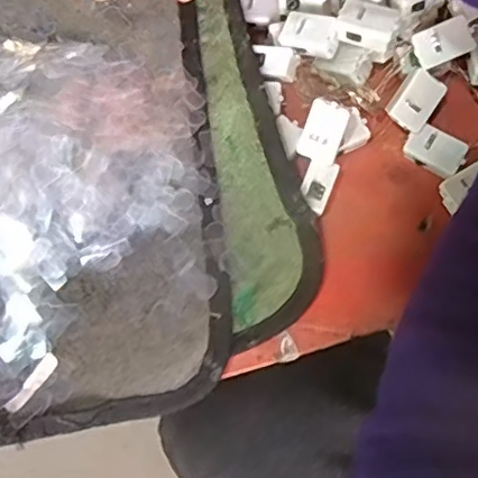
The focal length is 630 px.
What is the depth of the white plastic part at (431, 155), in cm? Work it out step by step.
Endpoints: (408, 135), (463, 166)
True size: about 3.0 cm
Apparent size = sqrt((463 - 408)^2 + (166 - 135)^2) = 63 px
Distance from the camera = focal length * true size / apparent size = 630 * 3.0 / 63 = 30.0 cm
